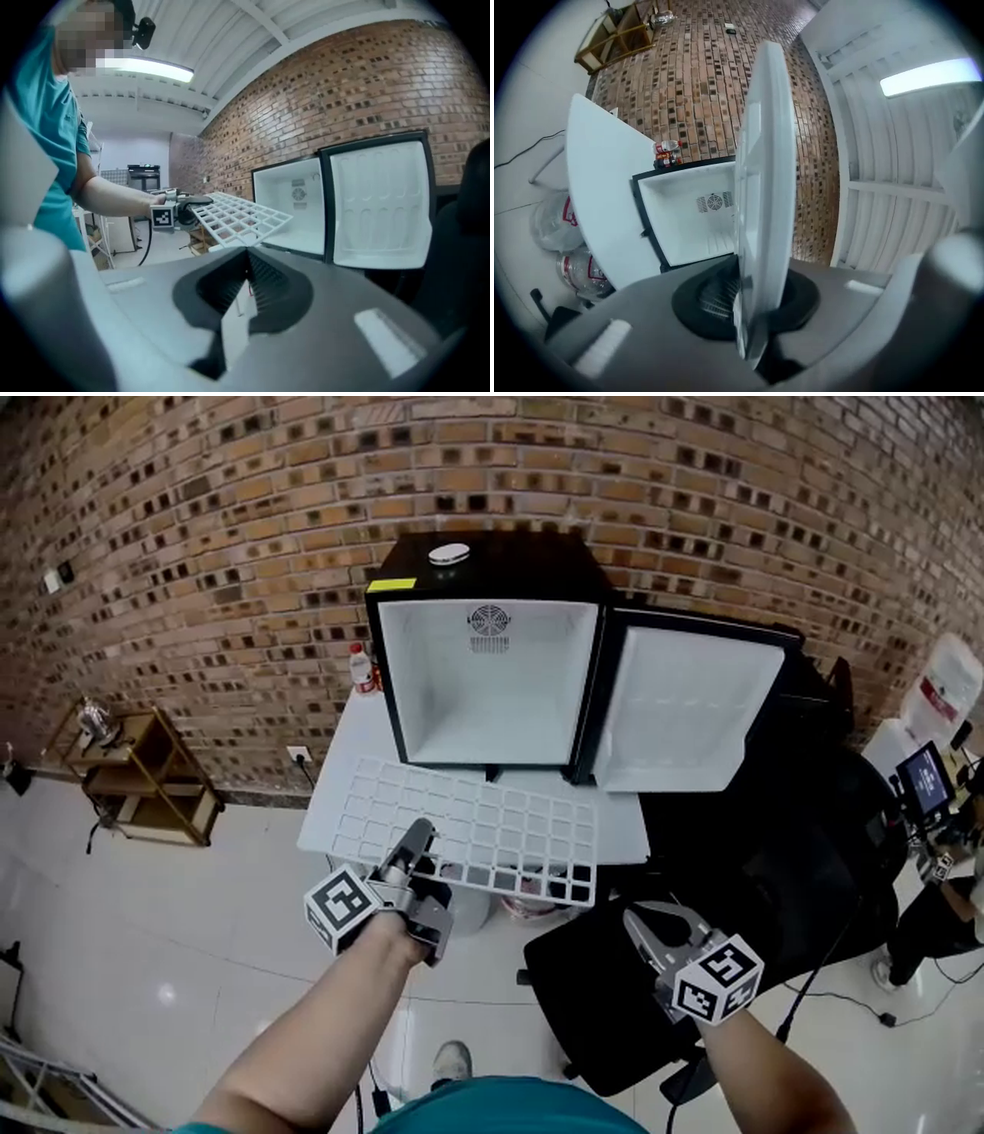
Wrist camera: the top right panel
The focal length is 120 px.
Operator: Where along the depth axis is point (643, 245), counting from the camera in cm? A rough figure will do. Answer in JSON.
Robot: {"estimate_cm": 33}
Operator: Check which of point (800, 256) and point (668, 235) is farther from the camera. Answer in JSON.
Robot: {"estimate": "point (800, 256)"}
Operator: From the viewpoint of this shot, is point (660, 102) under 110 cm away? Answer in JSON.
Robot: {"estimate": true}
